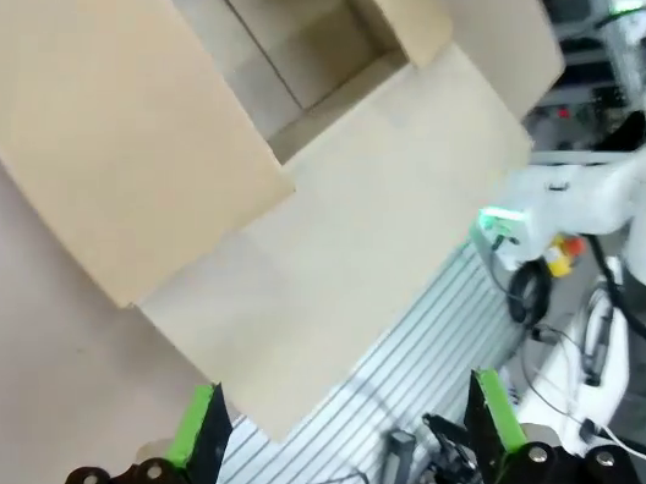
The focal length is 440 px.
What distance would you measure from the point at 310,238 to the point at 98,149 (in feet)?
0.485

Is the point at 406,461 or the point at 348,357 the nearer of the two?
the point at 348,357

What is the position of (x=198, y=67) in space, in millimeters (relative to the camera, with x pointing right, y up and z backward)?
(-60, 85, -200)

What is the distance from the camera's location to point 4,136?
0.191 m

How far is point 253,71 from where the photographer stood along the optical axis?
1.227ft

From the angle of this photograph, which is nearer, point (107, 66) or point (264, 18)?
point (107, 66)

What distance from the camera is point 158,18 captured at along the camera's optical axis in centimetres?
18.7

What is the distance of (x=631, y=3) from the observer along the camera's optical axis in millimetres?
1155

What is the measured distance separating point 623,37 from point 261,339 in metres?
1.638

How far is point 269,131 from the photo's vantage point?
1.275ft

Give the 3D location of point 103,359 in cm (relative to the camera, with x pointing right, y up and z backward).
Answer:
(-18.4, -9.8, -33.2)

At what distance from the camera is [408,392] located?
73.1cm

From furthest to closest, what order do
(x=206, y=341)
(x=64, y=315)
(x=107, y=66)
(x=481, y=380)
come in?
(x=64, y=315), (x=206, y=341), (x=107, y=66), (x=481, y=380)

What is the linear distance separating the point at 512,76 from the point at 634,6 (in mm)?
1175

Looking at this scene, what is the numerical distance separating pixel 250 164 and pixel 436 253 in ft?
0.558

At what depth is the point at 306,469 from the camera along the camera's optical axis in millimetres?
639

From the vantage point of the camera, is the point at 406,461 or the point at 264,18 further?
the point at 406,461

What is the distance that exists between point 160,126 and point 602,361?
110.3cm

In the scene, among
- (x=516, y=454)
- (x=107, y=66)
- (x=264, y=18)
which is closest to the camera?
(x=516, y=454)

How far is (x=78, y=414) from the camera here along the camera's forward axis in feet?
1.058

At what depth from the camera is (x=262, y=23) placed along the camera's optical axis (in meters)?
0.371

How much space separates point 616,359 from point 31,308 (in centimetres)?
132.7

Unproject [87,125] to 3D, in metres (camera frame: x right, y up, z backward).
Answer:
(-0.120, 0.060, -0.199)
